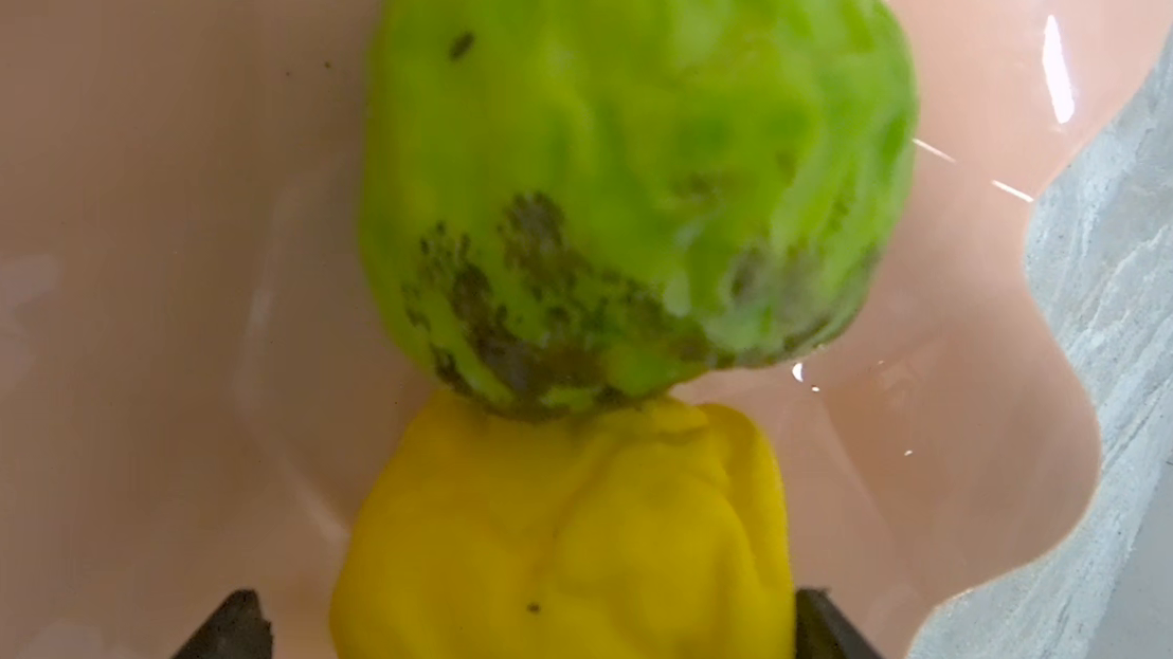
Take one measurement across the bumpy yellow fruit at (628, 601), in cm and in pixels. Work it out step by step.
Real size ~ 5.2 cm
Edge pixels: (332, 601), (794, 601)
Size in the image = 794 - 332 = 462 px
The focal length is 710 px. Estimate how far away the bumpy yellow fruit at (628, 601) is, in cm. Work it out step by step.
Depth = focal length * real size / size in the image = 710 * 5.2 / 462 = 8.0 cm
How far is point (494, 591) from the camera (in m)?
0.077
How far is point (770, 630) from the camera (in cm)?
7.9
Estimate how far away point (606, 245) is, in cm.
6.8
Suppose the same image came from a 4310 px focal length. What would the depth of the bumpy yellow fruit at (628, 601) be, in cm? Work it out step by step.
Depth = focal length * real size / size in the image = 4310 * 5.2 / 462 = 48.5 cm
